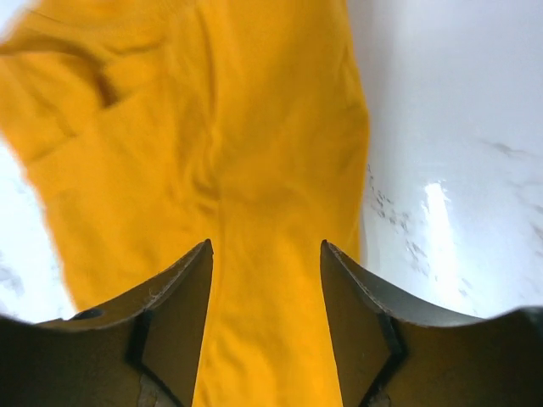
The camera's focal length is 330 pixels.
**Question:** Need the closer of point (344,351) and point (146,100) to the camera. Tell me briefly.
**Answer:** The nearer one is point (344,351).

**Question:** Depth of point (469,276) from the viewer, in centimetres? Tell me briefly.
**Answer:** The camera is 17.1 cm from point (469,276).

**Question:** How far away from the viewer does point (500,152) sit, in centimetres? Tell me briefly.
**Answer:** Close to 15.4 cm.

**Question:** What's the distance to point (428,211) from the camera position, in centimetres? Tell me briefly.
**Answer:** Roughly 17.0 cm.

